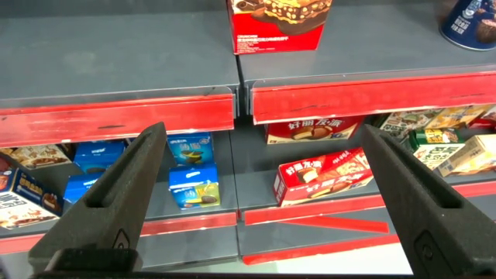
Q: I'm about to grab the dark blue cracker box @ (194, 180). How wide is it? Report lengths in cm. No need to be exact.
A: Approx. 10 centimetres.
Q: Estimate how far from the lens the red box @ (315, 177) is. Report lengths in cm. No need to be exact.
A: Approx. 57 centimetres.
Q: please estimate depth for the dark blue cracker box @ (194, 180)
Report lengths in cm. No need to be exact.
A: Approx. 53 centimetres.
